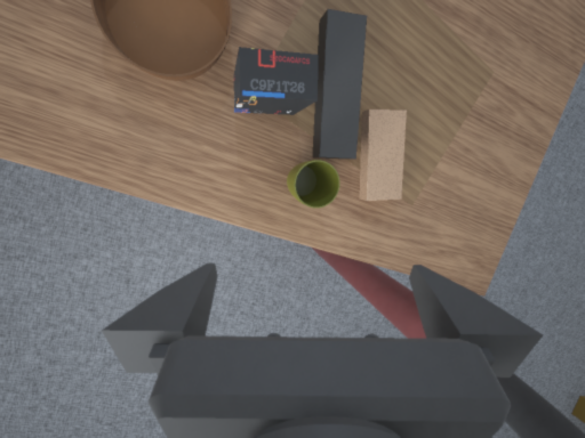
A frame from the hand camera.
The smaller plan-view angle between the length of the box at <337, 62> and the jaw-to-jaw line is 88 deg.
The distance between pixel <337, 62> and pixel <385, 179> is 165 mm.
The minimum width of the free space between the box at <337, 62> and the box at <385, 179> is 18 mm.
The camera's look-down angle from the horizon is 72 deg.
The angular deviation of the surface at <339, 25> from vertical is 90 deg.
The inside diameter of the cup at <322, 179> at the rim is 52 mm.
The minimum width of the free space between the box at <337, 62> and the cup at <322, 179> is 9 mm.
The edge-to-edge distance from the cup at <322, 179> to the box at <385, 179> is 64 mm.
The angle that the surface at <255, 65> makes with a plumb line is 90 deg.
